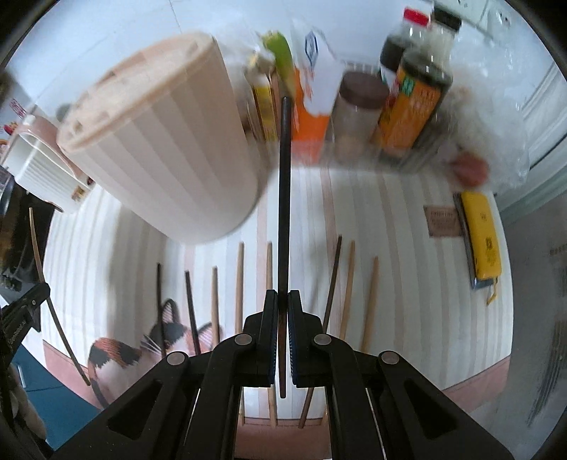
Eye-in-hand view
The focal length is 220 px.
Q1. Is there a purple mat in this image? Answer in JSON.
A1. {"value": false}

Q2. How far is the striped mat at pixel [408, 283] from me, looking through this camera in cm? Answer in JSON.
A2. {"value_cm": 25.0}

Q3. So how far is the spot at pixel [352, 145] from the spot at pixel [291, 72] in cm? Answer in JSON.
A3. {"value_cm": 13.1}

